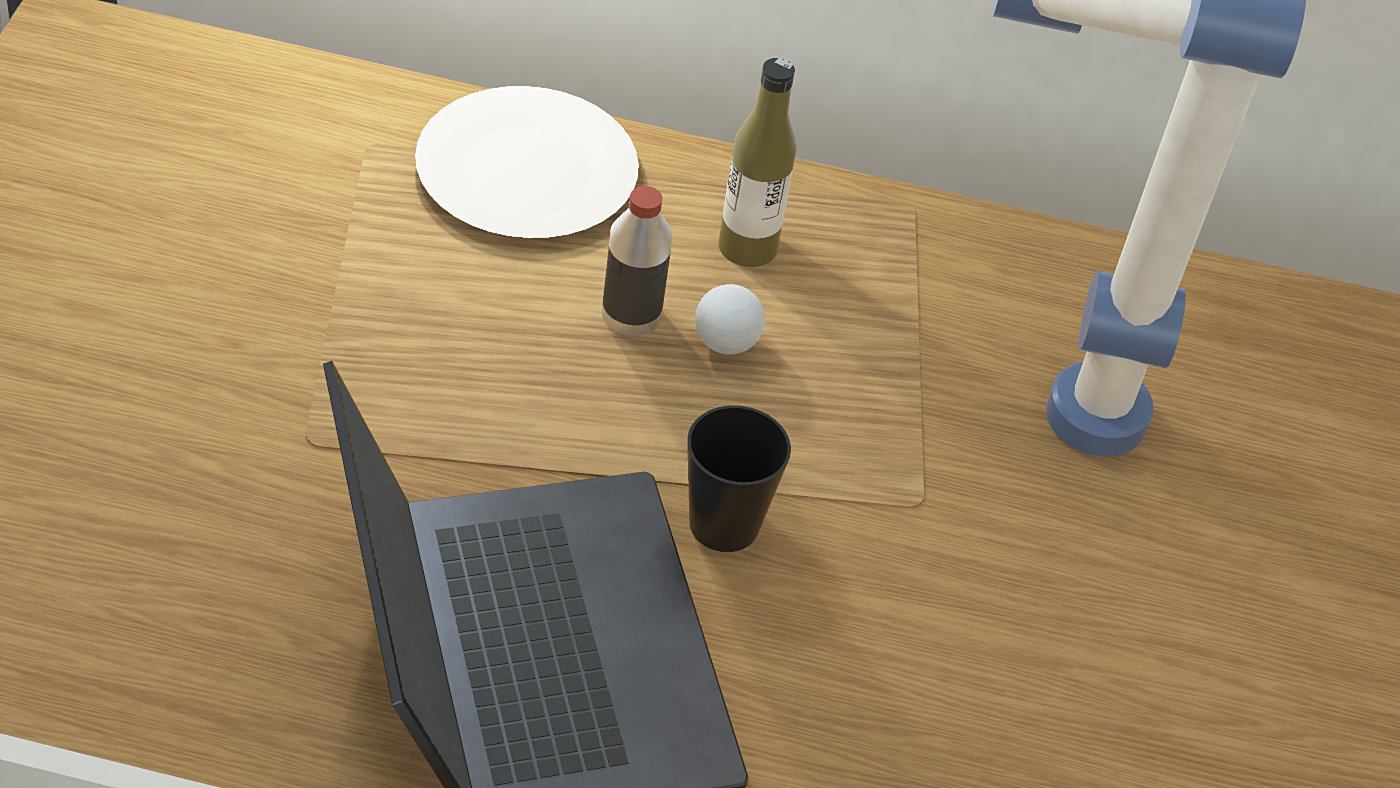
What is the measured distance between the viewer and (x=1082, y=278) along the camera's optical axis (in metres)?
2.31

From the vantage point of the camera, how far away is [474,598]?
76.56 inches

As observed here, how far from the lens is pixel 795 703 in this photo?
6.322 ft

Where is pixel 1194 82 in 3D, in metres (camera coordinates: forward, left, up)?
(1.839, -0.398, 0.251)

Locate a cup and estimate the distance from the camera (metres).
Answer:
(736, 458), 2.033 metres

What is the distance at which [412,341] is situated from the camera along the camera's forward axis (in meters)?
2.15

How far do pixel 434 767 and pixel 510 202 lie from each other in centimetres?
74.1

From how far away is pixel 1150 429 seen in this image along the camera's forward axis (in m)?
2.18

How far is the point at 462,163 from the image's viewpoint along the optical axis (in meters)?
2.31

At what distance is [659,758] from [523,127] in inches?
30.56

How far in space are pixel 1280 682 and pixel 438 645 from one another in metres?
0.73

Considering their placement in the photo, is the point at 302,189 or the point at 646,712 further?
the point at 302,189

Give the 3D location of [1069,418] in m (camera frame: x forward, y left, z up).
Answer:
(2.135, -0.346, -0.023)

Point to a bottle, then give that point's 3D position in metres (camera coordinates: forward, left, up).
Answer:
[637,265], at (2.116, 0.058, 0.119)

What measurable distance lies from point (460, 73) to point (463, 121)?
0.37m

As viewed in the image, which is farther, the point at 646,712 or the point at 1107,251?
the point at 1107,251

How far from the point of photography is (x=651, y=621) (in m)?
1.95

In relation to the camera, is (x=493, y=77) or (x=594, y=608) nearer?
(x=594, y=608)

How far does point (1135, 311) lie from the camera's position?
2.03 m
